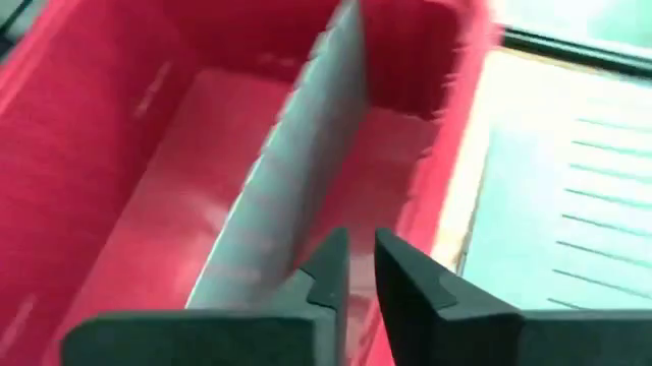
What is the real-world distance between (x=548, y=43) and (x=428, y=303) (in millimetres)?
514

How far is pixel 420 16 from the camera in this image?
0.897 feet

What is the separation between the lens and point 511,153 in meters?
0.41

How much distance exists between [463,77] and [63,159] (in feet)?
1.30

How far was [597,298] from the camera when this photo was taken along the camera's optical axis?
34.3cm

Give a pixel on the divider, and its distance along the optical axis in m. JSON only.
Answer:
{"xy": [305, 153], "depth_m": 0.302}

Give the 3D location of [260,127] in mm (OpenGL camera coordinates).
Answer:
(-91, 74, -432)

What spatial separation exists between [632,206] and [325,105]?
0.36 metres

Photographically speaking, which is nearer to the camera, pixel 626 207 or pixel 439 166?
pixel 439 166

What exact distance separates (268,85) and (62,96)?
0.23m

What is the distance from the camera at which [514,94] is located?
16.97 inches

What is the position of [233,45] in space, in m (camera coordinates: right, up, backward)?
(-0.123, 0.178, -0.422)

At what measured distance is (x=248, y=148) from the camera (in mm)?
427

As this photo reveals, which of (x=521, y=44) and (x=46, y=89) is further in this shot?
(x=521, y=44)

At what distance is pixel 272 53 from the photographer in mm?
406

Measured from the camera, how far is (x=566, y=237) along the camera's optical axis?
14.44 inches

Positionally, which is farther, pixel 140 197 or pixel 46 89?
pixel 140 197

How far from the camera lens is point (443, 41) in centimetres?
28.1
